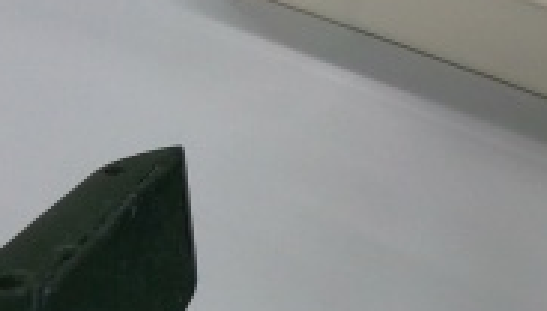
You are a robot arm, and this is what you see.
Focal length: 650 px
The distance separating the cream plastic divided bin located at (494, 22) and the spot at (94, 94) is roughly 14.3 cm.
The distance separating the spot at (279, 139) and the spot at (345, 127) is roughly 2.3 cm.
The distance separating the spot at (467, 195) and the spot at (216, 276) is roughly 8.0 cm.
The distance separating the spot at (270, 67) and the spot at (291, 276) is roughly 8.7 cm.
